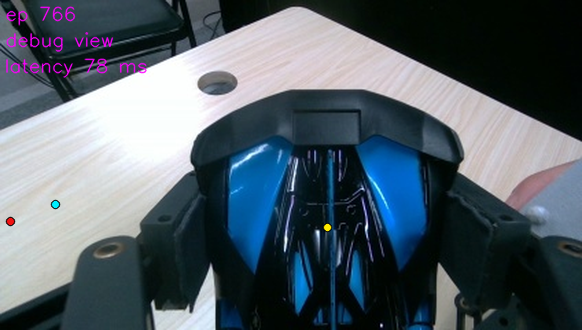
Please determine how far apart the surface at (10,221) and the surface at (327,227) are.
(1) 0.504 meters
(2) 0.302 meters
2

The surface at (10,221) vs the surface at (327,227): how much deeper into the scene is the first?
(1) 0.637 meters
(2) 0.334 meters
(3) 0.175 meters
3

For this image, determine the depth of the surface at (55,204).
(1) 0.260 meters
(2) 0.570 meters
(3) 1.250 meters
1

